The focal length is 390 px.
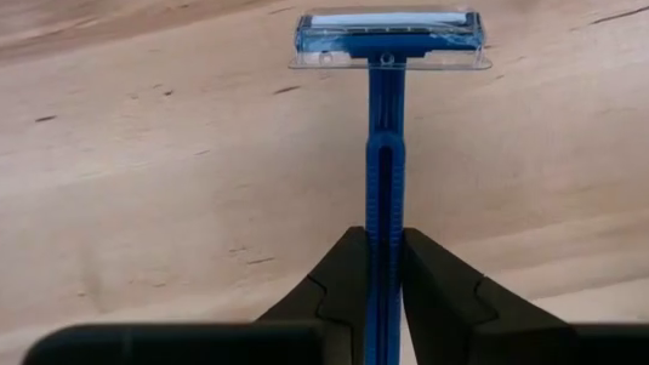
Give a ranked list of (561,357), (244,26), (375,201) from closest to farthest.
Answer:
(561,357) < (375,201) < (244,26)

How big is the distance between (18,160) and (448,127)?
5.53 inches

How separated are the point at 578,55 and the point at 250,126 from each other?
0.344ft

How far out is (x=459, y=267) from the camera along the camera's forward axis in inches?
3.01

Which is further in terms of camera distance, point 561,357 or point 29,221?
point 29,221

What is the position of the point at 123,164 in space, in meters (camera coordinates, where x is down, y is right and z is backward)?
(-0.006, -0.066, -0.132)

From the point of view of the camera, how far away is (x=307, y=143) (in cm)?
12.7

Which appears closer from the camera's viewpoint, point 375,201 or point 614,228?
point 375,201

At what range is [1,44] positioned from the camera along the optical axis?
12.8 centimetres

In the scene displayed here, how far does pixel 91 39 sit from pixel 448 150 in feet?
0.39

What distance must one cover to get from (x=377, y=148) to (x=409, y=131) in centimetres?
3.3

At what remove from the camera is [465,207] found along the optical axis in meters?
0.13

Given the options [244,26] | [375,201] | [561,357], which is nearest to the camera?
[561,357]

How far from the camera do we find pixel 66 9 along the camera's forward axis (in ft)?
0.41

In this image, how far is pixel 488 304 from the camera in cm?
6.2

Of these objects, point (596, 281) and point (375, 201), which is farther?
point (596, 281)

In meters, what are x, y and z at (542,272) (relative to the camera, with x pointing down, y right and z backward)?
(0.030, 0.074, -0.128)

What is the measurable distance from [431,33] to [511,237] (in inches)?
3.07

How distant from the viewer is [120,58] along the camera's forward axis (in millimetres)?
126

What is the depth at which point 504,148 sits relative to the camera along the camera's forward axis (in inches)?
4.82

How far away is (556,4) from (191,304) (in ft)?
0.50

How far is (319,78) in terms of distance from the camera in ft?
0.40

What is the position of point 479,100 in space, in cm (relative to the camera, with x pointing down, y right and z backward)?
(-2.6, 4.9, -12.1)
